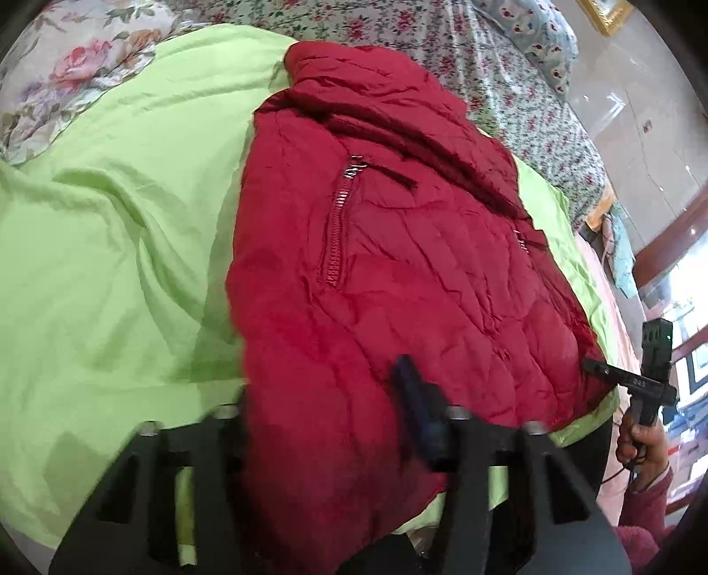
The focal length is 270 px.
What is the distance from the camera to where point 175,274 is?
141 mm

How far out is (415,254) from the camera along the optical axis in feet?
0.657

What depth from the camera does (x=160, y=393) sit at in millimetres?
107

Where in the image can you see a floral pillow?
[80, 67]

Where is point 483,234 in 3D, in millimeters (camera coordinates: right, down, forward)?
(168, -65, 287)

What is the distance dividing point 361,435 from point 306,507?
34mm

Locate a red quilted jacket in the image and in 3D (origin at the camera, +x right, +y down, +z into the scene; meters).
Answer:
[398,248], at (0.042, -0.030, 0.196)

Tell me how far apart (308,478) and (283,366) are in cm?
4.1

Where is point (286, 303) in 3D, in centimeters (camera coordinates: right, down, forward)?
(-2.3, 0.6, 10.9)

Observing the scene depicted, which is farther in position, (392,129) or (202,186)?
(392,129)

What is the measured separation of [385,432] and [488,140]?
47.5 cm

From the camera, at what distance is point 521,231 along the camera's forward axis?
1.193ft

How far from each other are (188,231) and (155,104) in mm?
196

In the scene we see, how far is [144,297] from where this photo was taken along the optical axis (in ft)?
0.430

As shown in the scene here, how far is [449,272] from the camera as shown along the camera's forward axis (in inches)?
8.34

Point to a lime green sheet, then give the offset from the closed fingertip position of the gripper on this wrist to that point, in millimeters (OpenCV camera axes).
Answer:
[111, 248], offset (-156, -63, 3)

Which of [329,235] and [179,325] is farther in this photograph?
[329,235]

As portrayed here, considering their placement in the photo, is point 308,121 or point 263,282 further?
point 308,121

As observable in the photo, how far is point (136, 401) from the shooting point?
101 mm

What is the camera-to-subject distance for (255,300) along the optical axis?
0.106 metres
